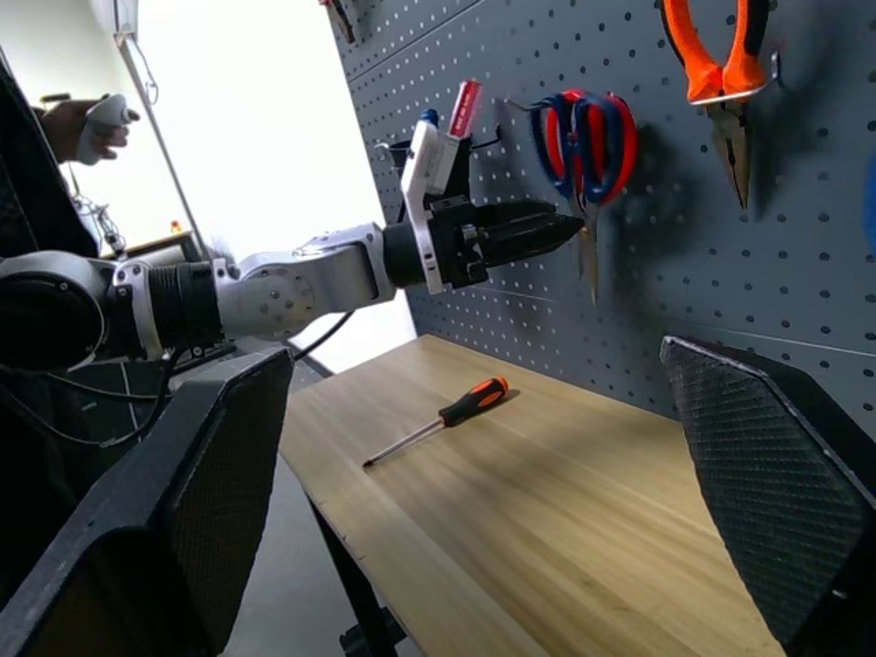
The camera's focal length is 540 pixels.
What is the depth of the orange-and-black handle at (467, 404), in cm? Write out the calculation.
Physical span ≈ 8.4 cm
Opposite edges: (441, 418), (507, 384)
Span in the image = √((507 − 441)² + (418 − 384)²) = 74 px
Depth = focal length × physical span / span in the image = 540 × 8.4 / 74 = 61.3 cm
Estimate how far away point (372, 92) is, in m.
0.717
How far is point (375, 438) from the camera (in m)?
0.606
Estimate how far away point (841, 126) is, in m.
0.286
